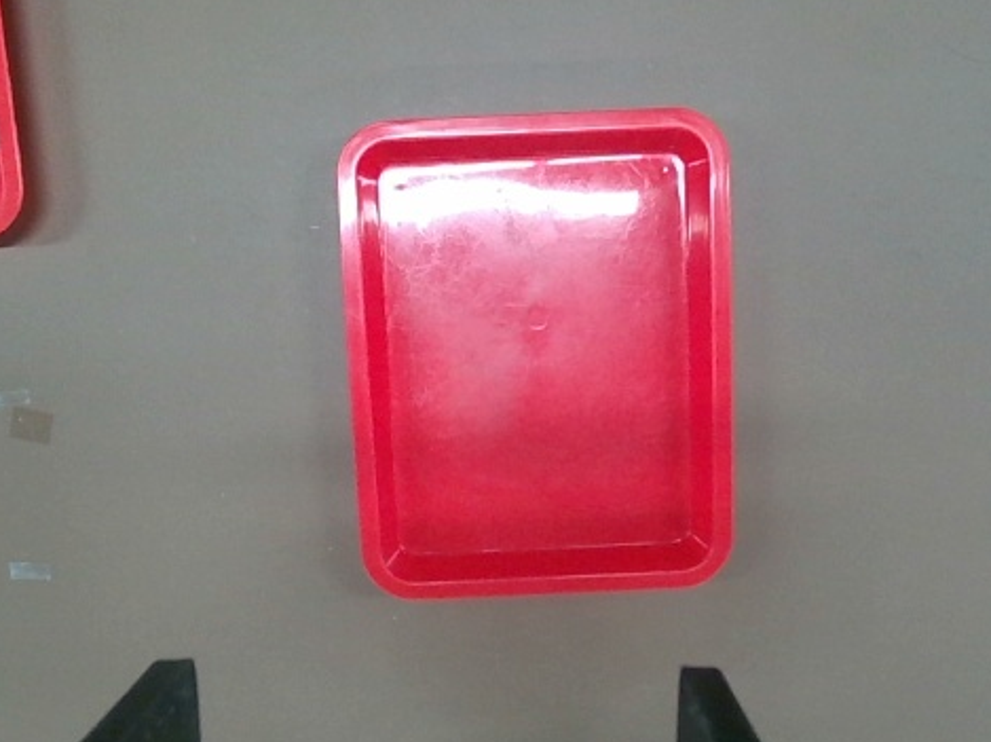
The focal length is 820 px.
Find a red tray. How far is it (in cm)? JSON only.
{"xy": [539, 256], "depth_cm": 58.2}
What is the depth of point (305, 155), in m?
0.576
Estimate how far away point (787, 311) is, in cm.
58.9
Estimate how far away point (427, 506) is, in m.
0.604
